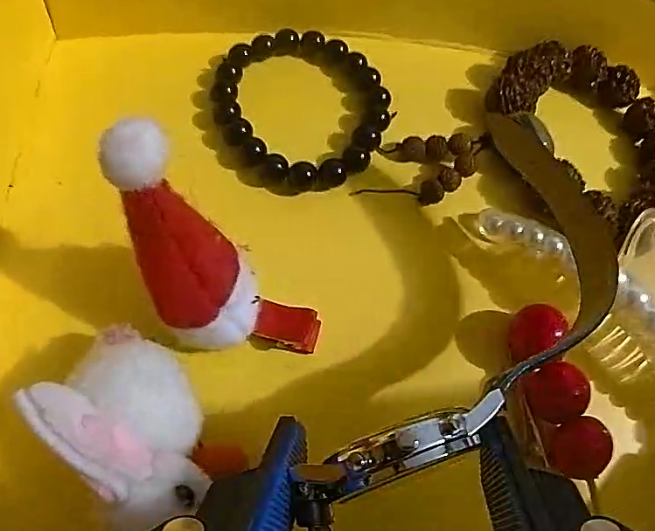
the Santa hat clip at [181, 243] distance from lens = 120 mm
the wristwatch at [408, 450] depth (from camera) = 102 mm
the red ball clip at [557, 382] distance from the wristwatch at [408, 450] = 69 mm
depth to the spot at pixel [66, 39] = 193 mm
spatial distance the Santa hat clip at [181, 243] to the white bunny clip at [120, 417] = 41 mm
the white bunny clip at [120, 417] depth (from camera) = 110 mm
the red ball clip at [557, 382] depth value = 147 mm
